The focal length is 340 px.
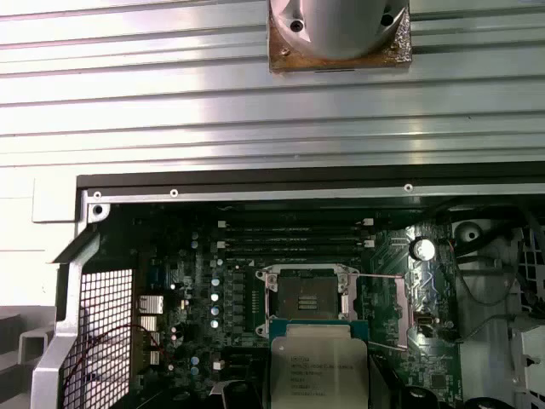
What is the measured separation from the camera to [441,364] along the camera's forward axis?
264 mm

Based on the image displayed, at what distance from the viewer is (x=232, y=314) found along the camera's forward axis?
326 millimetres

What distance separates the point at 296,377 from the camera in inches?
5.81

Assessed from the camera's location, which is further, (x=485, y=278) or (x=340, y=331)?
(x=485, y=278)

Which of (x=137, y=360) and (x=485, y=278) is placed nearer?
(x=485, y=278)

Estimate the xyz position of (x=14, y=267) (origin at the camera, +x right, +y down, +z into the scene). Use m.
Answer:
(-0.235, 0.055, 0.305)

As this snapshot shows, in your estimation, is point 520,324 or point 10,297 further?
point 10,297

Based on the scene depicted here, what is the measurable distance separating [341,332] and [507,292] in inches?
7.25

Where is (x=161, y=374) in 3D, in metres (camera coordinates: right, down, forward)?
(-0.105, 0.157, 0.318)

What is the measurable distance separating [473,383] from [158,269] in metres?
0.28

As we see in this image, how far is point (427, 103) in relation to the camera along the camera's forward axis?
0.780ft

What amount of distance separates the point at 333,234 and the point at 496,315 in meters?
0.14

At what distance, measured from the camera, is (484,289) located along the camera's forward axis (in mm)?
264

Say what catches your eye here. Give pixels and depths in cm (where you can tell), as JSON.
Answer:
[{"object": "cpu", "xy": [320, 372], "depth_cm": 14.5}, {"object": "thin locking lever", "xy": [383, 275]}]

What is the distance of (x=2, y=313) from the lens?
0.31 meters

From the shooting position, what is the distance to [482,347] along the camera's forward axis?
0.26 m

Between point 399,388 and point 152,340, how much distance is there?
26.6cm

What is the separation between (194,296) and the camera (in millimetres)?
330
